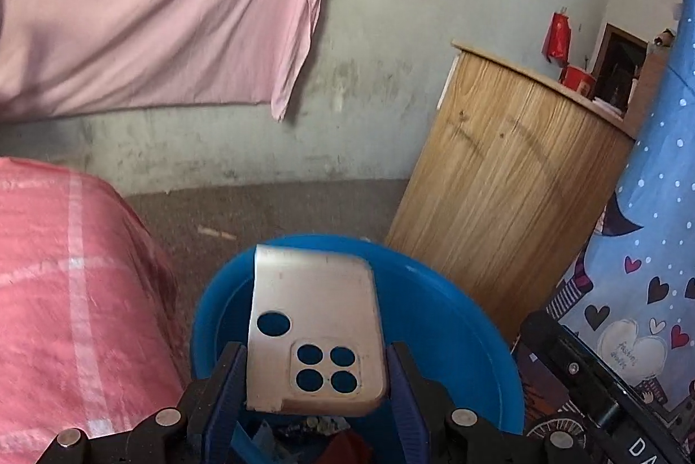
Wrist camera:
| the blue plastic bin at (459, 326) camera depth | 31.6 cm |
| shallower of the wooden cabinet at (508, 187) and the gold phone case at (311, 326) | the gold phone case |
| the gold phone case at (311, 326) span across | 4.9 cm |
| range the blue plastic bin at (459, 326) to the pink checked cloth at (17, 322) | 35.0 cm |
